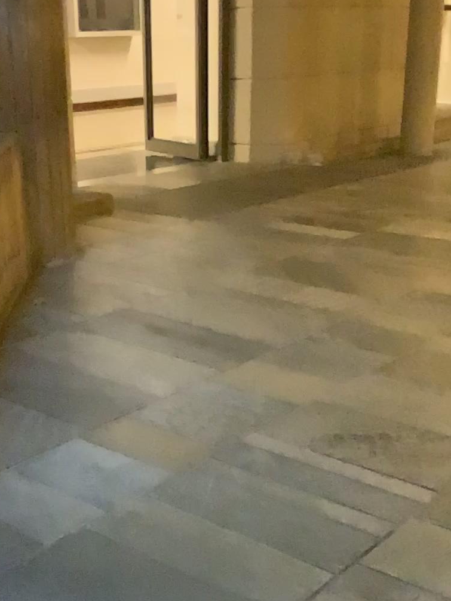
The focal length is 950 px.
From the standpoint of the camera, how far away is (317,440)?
2.09 meters

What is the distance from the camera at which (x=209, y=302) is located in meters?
3.12

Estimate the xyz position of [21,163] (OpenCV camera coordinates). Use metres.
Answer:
(-0.70, -0.47, 3.28)

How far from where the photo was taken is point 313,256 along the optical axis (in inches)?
148

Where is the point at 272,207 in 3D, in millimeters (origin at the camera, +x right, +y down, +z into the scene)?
(232, -456, 4805)

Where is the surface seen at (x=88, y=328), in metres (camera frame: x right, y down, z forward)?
(-0.41, 0.08, 2.83)

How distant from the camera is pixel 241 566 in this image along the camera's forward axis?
5.26 feet

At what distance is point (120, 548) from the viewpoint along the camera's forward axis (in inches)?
65.0

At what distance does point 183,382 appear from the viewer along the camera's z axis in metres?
2.42

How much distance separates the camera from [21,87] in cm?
336

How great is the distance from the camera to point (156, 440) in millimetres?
2080

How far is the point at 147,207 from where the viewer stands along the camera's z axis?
4.63 meters
